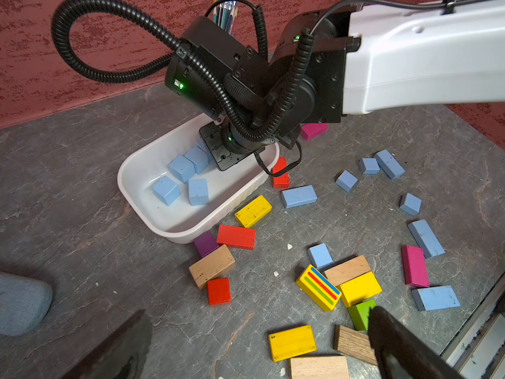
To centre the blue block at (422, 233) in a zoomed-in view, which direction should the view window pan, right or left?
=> Right
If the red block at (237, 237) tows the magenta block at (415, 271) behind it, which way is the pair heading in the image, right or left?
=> Left
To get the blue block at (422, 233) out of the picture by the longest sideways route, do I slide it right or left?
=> Left
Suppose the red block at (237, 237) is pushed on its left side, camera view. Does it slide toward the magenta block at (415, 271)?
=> Yes
